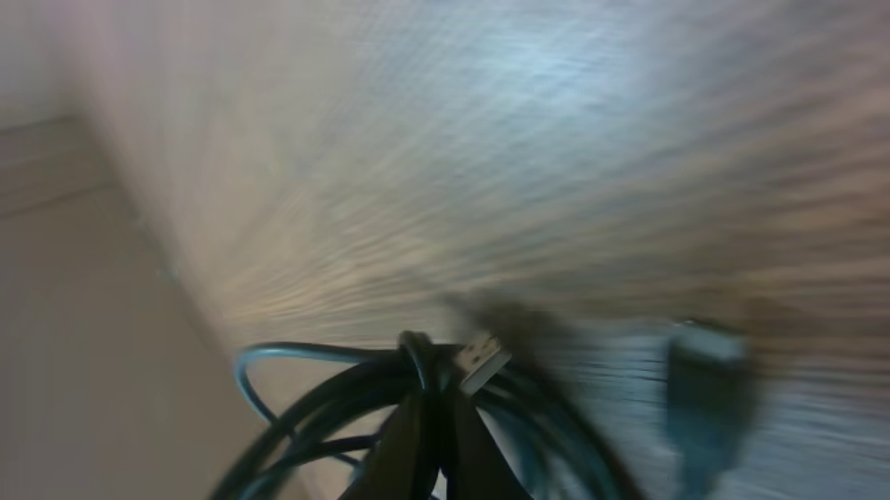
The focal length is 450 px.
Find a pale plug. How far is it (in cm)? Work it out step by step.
Location: (479, 357)
Opposite edges: (463, 376), (499, 341)
Size in the image = √((499 − 463)² + (376 − 341)²) = 50 px
Actual size ≈ 1.2 cm
Distance = focal length × actual size ÷ size in the image = 450 × 1.2 ÷ 50 = 10.8 cm
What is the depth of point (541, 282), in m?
0.094
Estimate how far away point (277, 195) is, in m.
0.185
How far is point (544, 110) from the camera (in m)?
0.075
